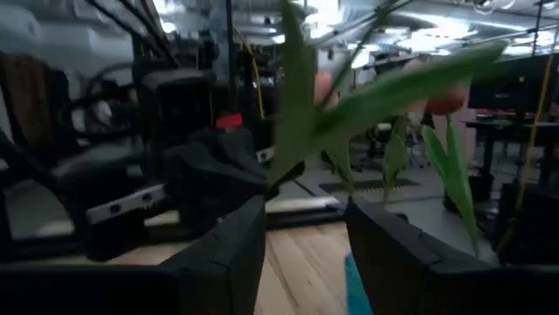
Drawing a vertical divider line midway between the leaf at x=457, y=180 and the blue vase, which side of it is the leaf on, left or right? Right.
Between the leaf and the image centre, which has the larger pixel x-coordinate, the object or the centre? The object.
